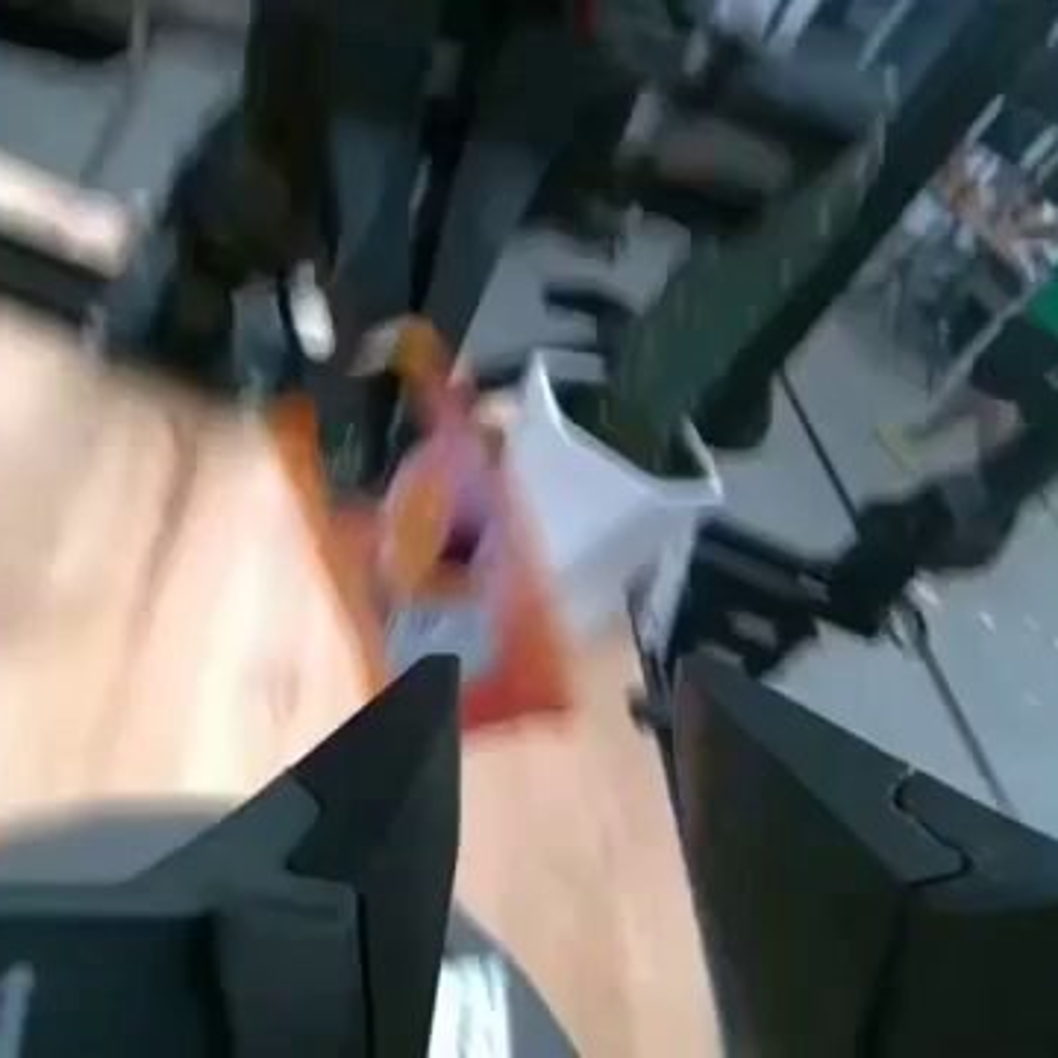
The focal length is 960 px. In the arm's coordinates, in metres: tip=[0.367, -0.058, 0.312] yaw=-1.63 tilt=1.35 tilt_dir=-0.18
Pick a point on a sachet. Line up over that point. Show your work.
Sachet: pixel (477, 545)
Spot straight below the gripper: below the picture
Gap right in the picture: about -0.005 m
Gap up in the picture: about 0.051 m
Picture right, in the arm's axes = (cos(yaw), sin(yaw)) = (cos(-1.63), sin(-1.63)) = (-0.059, -0.998)
Picture up, in the arm's axes = (-sin(yaw), cos(yaw)) = (0.998, -0.059)
Move = gap right * picture right + gap up * picture up = -0.005 * (-0.059, -0.998) + 0.051 * (0.998, -0.059) = (0.051, 0.002) m
Target = tip + move = (0.367, -0.058) + (0.051, 0.002) = (0.418, -0.056) m
Length of the move = sqrt(0.051^2 + 0.002^2) = 0.051 m
Lined up before moving (within 0.02 m)? 0.051 >= 0.02, so no
